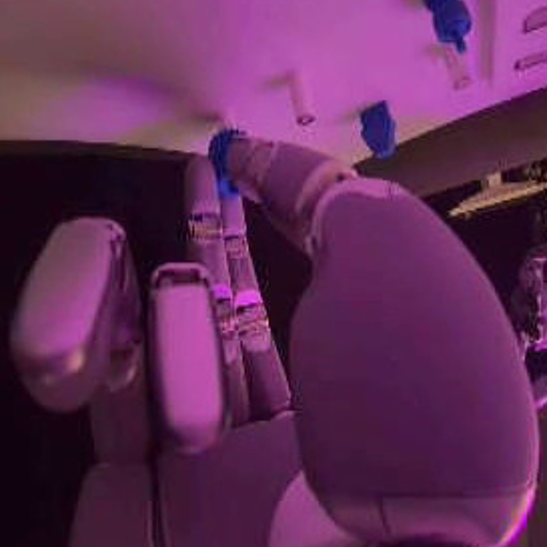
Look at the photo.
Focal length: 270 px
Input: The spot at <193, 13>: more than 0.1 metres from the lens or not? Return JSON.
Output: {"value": false}
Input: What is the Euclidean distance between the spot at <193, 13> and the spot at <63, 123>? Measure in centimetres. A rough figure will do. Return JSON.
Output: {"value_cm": 7}
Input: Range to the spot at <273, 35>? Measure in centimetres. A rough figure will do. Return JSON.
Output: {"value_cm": 8}
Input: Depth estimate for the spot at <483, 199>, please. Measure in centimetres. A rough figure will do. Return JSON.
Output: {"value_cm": 115}
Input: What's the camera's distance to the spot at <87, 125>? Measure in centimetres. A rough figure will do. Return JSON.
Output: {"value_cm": 10}
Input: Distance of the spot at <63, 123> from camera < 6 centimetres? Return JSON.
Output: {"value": false}
